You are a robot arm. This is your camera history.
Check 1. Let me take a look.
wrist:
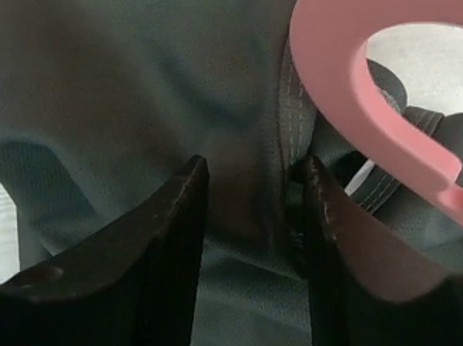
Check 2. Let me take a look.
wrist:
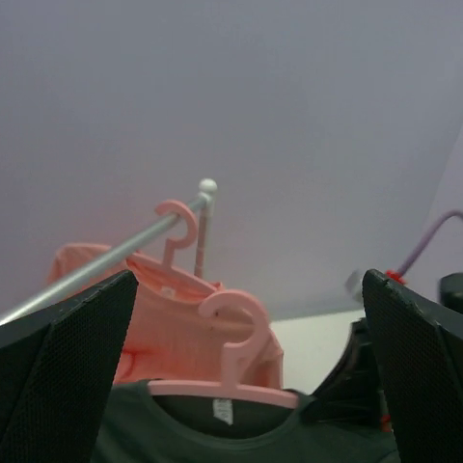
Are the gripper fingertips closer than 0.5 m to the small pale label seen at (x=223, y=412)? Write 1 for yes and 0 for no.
1
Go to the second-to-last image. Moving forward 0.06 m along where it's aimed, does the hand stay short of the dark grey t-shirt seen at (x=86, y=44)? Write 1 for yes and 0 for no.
0
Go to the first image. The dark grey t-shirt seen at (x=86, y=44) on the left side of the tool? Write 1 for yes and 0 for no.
1
